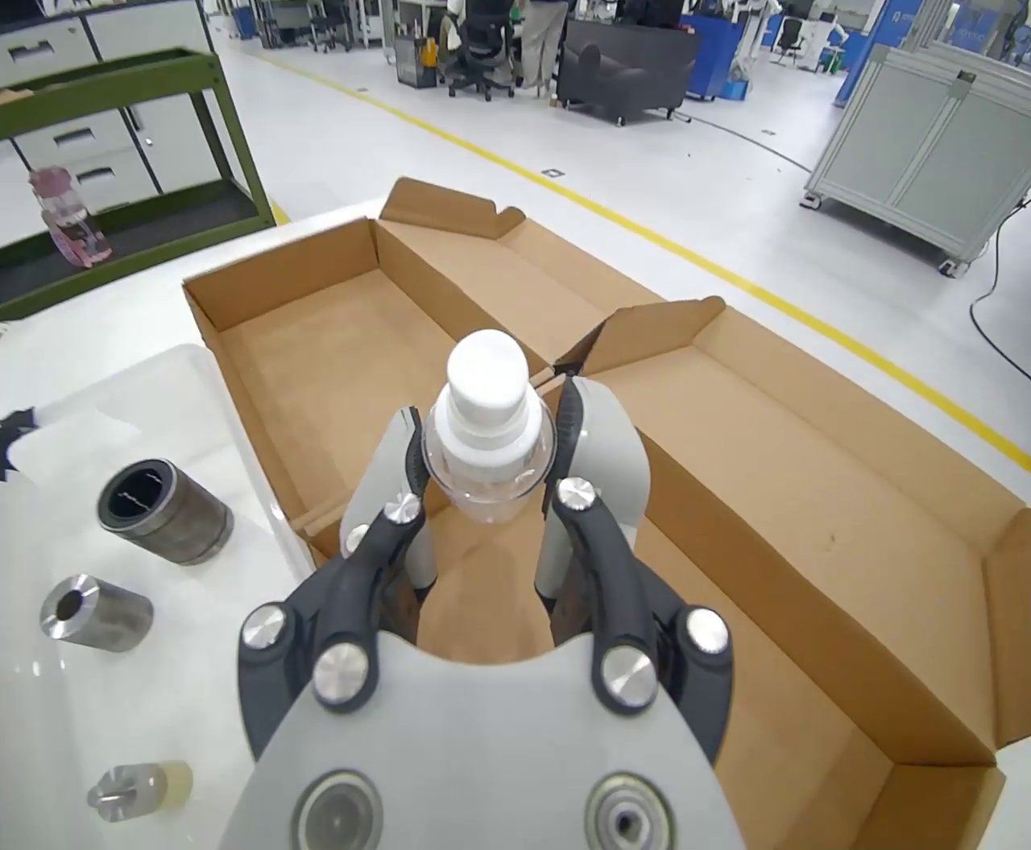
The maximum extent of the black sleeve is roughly 8.2 cm.
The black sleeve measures 5.2 cm across.
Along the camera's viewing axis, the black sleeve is 22.6 cm out.
